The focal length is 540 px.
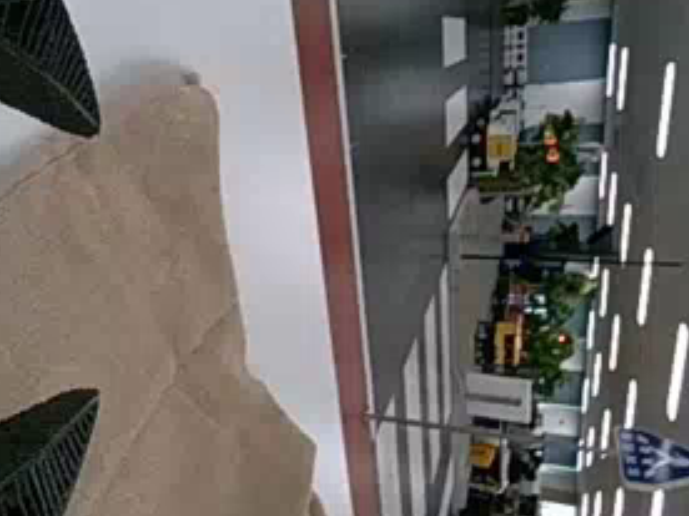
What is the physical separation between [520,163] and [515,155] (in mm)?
183

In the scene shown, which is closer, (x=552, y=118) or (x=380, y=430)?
(x=380, y=430)

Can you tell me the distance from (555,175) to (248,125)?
9.084 metres

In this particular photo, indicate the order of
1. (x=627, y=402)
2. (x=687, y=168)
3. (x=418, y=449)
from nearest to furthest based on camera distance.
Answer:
1. (x=418, y=449)
2. (x=687, y=168)
3. (x=627, y=402)

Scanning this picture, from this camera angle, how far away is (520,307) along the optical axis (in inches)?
446.60

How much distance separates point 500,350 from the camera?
9.145 meters

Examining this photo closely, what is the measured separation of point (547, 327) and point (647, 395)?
3.075 metres

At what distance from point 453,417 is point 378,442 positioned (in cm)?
369.6

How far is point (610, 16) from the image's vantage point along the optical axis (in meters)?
12.558

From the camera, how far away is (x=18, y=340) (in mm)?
285

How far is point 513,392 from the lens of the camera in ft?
24.654

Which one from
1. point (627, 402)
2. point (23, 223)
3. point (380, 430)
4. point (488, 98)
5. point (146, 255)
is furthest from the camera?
point (488, 98)

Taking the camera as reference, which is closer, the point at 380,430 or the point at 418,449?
the point at 380,430

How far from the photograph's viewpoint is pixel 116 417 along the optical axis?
342 millimetres

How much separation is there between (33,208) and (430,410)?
238.94 inches

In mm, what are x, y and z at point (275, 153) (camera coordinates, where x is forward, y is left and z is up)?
(551, 71, 107)

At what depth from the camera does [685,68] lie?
6.769 meters

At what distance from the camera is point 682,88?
22.605ft

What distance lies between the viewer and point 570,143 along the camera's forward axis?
373.03 inches

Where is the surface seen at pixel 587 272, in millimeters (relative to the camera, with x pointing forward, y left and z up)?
(11694, -5093, -319)

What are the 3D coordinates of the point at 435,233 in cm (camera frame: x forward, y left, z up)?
(619.1, -101.2, 28.0)

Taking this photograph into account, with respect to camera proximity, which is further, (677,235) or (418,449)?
(677,235)

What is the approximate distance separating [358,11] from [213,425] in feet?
11.001
